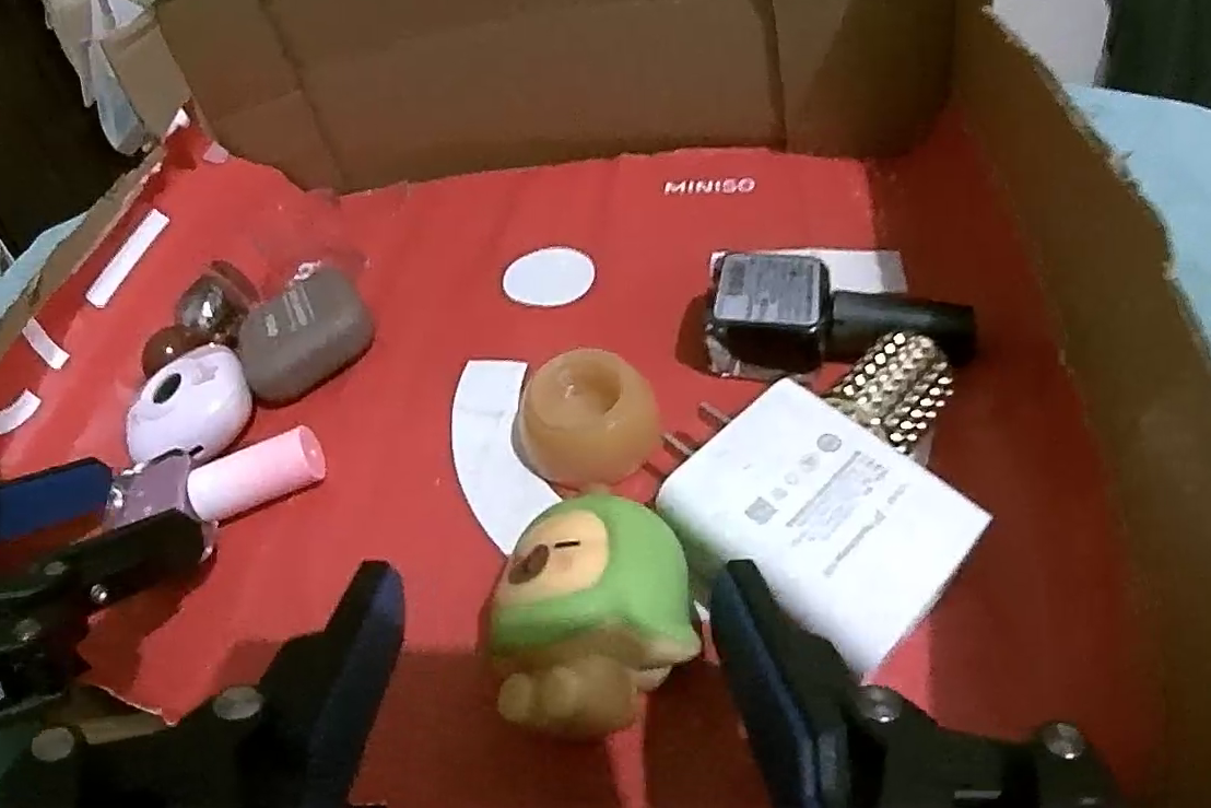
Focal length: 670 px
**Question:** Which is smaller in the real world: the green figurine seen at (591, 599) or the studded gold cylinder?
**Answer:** studded gold cylinder

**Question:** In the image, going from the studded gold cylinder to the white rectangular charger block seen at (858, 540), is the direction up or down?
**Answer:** down

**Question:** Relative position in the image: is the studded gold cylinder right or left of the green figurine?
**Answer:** right

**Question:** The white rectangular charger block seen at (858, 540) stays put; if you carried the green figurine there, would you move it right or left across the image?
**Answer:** right

